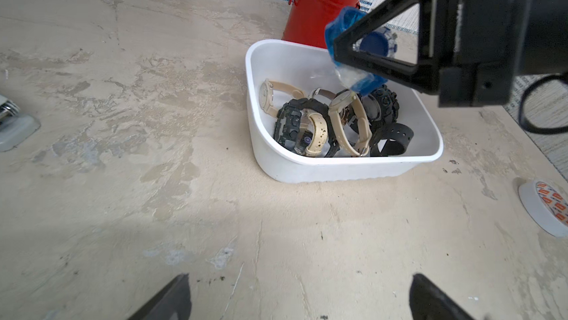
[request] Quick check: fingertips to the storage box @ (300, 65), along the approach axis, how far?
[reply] 25.0 cm.
